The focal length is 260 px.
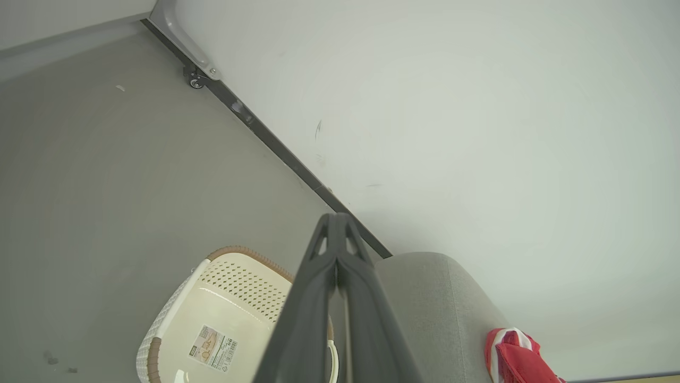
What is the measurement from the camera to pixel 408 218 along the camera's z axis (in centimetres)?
100.9

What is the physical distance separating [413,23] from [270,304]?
2.474ft

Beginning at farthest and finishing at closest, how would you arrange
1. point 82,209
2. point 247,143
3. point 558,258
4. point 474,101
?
point 558,258, point 247,143, point 474,101, point 82,209

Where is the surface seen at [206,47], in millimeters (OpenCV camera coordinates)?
(-390, -458, 746)

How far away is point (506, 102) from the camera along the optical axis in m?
0.691

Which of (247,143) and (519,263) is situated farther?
(519,263)

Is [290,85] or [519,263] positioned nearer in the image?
[290,85]

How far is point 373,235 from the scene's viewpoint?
1100 mm

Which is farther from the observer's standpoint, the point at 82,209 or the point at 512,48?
the point at 512,48

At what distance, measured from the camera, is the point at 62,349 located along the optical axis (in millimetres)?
354

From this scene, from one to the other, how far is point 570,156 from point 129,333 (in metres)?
1.138

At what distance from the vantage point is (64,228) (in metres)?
0.419

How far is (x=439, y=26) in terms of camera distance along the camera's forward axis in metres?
0.619

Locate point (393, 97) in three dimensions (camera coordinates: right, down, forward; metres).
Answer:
(0.155, -0.305, 0.744)

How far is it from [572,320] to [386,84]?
1.404 meters

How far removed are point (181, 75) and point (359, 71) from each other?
0.525m

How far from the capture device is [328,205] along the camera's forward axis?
1.022 meters

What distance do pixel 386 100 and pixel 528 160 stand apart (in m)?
0.467

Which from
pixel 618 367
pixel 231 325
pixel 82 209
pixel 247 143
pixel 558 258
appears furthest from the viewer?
pixel 618 367

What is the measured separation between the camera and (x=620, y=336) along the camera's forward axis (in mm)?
1191

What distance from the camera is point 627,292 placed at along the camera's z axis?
1006 millimetres

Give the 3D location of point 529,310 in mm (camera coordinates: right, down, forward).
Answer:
(903, 512, 1203)

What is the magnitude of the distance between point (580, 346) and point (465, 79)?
5.166 ft
